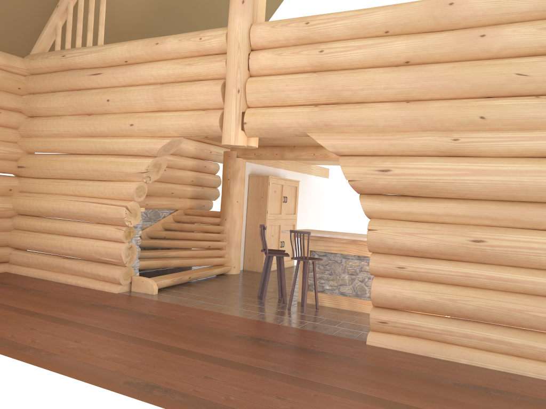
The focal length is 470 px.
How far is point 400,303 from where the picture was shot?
6018mm

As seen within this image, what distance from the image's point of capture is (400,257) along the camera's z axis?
6.10m

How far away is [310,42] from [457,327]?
14.3 ft

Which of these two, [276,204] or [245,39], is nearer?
[245,39]

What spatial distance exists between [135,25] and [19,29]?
2.59 meters

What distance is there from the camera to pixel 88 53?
28.9 feet

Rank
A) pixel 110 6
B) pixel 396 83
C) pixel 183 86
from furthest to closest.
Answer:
pixel 110 6, pixel 183 86, pixel 396 83

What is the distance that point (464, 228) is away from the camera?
226 inches

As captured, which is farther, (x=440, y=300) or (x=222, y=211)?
(x=222, y=211)

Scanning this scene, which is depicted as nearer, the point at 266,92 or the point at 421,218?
the point at 421,218

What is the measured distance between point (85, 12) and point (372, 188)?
7446mm

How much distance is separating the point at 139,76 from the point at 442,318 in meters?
6.23

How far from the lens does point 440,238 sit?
5781mm

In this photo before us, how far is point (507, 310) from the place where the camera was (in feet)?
17.8

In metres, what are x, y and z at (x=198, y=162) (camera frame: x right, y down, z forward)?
(-1.91, -1.06, 12.03)

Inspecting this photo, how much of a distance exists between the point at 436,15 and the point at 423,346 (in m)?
4.14

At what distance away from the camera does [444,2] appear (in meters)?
5.89

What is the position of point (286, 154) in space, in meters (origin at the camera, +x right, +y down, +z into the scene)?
(0.30, -1.11, 10.55)

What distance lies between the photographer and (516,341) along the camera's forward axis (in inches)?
213

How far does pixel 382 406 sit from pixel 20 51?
31.1 ft

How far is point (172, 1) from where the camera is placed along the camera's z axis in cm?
1120

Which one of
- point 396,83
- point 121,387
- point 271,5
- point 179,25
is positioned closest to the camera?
point 121,387

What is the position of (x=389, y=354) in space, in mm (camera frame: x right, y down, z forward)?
(1417, 1826, 5752)
